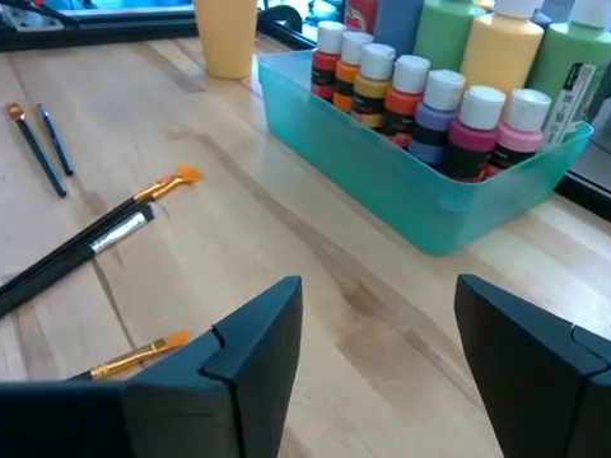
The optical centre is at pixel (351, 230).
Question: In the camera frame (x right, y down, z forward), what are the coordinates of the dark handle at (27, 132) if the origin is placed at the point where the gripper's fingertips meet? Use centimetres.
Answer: [-28.6, -9.8, 24.2]

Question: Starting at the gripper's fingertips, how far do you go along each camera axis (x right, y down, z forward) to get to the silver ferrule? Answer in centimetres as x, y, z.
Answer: [-15.5, -2.2, 17.4]

